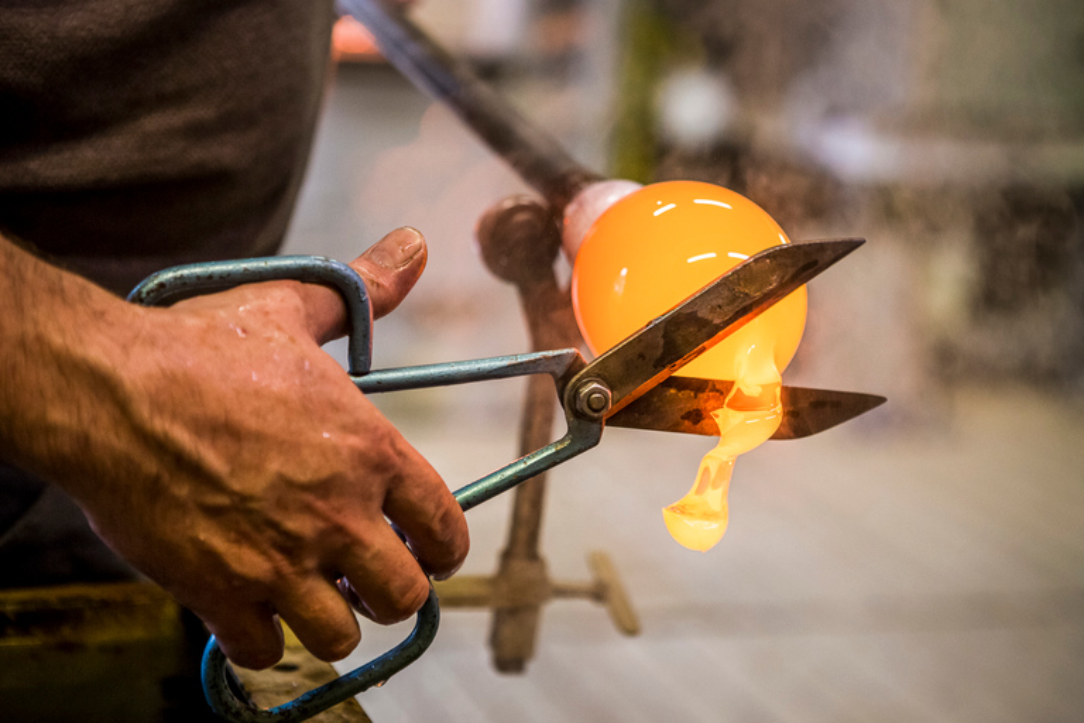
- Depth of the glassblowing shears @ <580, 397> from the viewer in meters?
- 0.313m
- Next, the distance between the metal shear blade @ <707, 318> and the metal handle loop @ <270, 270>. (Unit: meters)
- 0.131m
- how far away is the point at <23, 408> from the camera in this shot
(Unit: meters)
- 0.262m
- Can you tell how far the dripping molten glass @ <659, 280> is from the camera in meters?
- 0.314m
